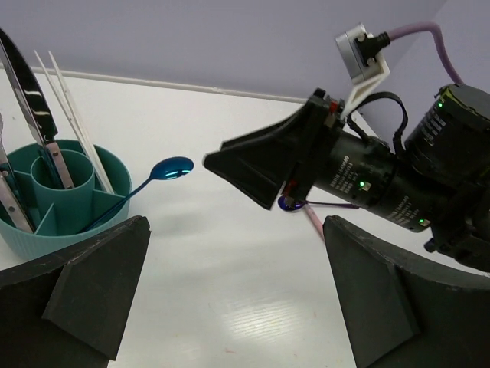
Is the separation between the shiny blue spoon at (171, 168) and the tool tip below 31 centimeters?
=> Yep
